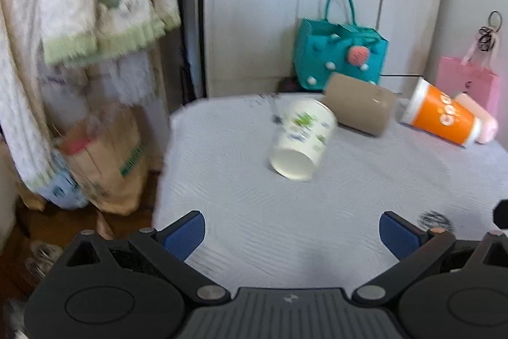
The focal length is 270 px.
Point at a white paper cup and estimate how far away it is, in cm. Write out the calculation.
Position in the image: (309, 124)
Edge pixels: (285, 176), (318, 101)
Size in the image = √((318 − 285)² + (176 − 101)²) = 82 px
Actual size ≈ 10.0 cm
Depth = focal length × actual size ÷ size in the image = 270 × 10.0 ÷ 82 = 32.9 cm
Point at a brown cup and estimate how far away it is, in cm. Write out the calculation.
Position in the image: (362, 106)
Edge pixels: (324, 93), (390, 115)
Size in the image = √((390 − 324)² + (115 − 93)²) = 70 px
Actual size ≈ 10.4 cm
Depth = focal length × actual size ÷ size in the image = 270 × 10.4 ÷ 70 = 40.1 cm
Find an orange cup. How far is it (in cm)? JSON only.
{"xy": [431, 111], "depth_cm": 40.6}
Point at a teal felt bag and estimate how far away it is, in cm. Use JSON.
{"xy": [327, 48], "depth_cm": 79.4}
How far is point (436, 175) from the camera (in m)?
0.350
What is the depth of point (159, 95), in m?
1.010
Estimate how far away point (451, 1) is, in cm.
96.0
